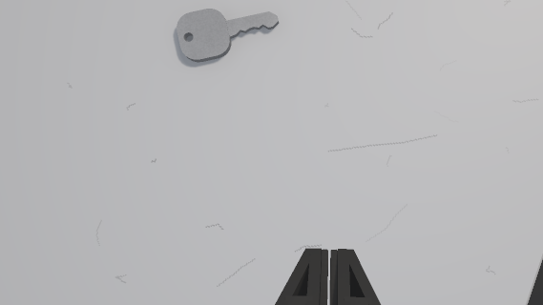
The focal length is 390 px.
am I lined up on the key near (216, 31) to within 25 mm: no
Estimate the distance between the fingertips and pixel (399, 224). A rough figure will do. 55 mm
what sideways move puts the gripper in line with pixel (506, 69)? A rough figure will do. 77 mm right
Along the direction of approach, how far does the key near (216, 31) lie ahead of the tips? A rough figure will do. 90 mm
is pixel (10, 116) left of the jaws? yes
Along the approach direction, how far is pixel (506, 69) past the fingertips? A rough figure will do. 89 mm
